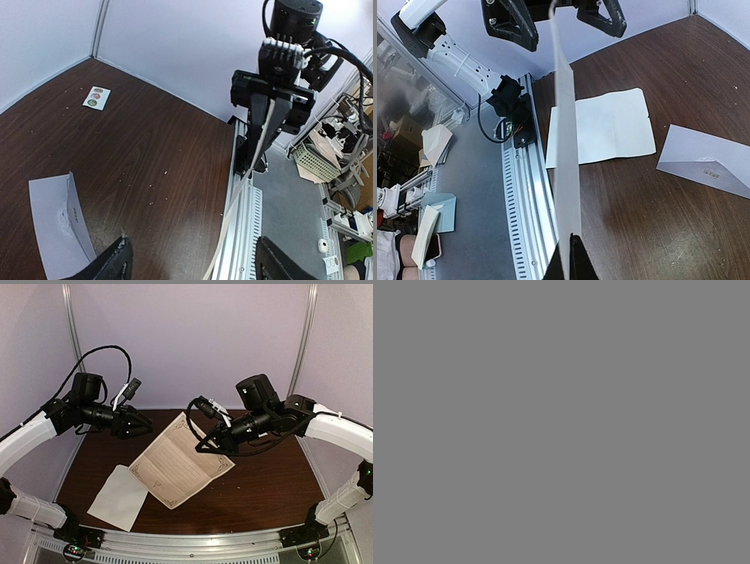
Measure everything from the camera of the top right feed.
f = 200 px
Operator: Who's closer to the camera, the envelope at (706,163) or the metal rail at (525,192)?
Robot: The envelope.
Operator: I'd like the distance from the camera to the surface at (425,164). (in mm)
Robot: 701 mm.
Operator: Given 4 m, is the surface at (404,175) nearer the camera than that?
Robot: Yes
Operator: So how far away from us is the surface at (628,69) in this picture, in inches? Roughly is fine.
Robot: Roughly 21 in from the viewpoint.
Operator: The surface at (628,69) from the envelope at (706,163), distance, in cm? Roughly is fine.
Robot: Roughly 34 cm in a straight line.
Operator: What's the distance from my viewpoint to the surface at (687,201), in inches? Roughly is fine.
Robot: Somewhere near 12 in.
